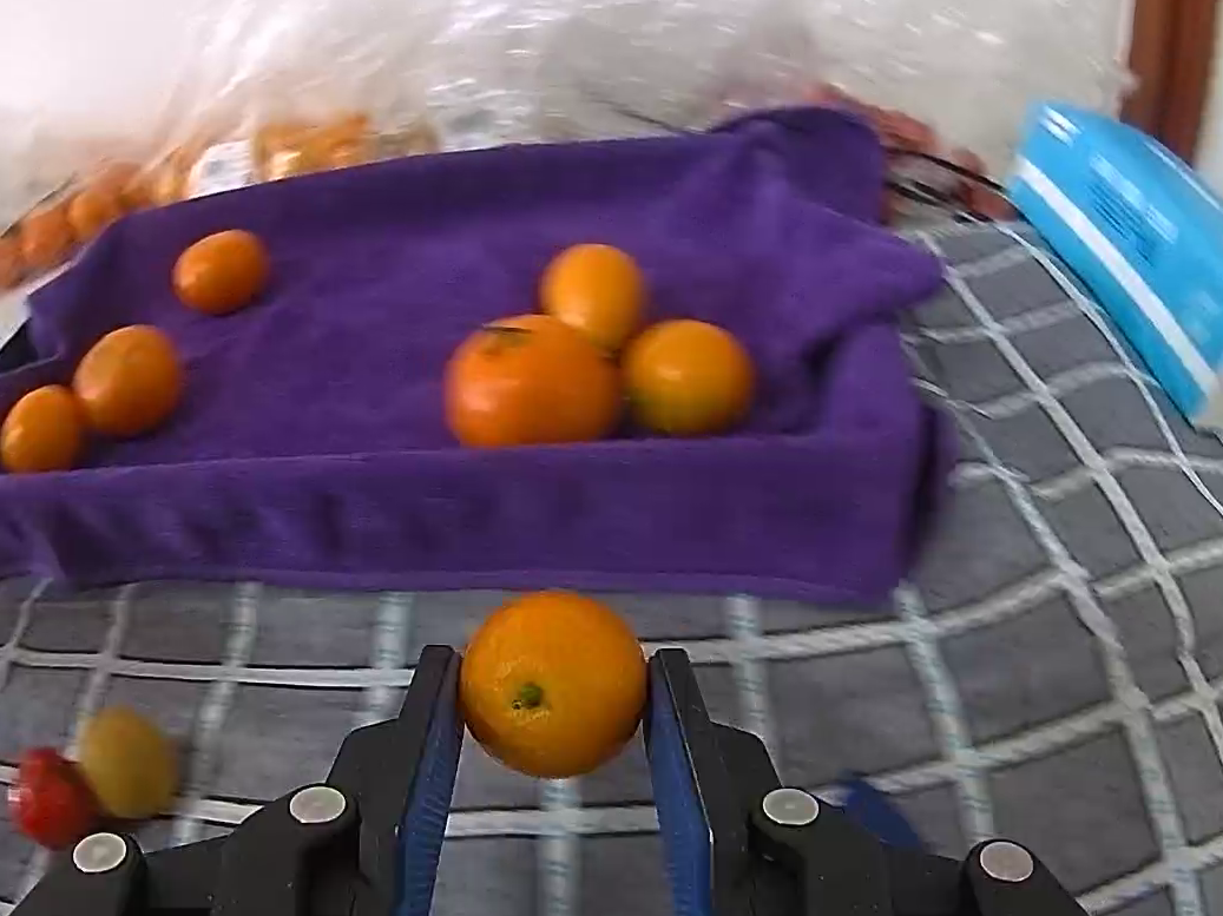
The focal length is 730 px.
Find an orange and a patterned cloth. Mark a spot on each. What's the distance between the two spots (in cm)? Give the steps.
Orange: pixel (556, 669), depth ~ 10.5 cm
Patterned cloth: pixel (1132, 626), depth ~ 13.4 cm
Gap across the image ~ 14.2 cm
Depth gap = 13.4 - 10.5 = 2.9 cm
Distance = sqrt(gap across the image**2 + depth gap**2) = sqrt(14.2**2 + 2.9**2) = 14.5 cm
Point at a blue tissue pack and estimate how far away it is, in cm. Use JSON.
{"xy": [1132, 248], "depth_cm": 19.7}
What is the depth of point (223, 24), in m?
0.340
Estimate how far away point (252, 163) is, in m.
0.363
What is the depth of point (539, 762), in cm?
10.5
